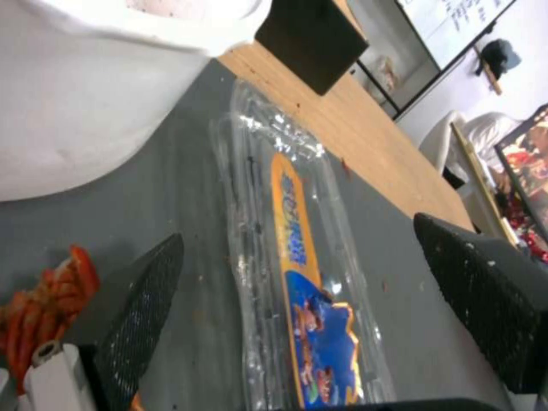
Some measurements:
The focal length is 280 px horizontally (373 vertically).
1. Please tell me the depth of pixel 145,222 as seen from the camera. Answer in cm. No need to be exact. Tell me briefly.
The camera is separated from pixel 145,222 by 15 cm.
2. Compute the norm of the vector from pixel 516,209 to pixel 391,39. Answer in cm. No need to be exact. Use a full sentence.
In the real scene, pixel 516,209 and pixel 391,39 are separated by 172 cm, point to point.
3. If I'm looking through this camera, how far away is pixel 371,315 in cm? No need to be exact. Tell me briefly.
Along the camera's viewing axis, pixel 371,315 is 26 cm out.
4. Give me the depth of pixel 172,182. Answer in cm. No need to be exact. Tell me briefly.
The camera is separated from pixel 172,182 by 17 cm.
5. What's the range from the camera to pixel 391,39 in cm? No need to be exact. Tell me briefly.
Pixel 391,39 sits 260 cm from the camera.
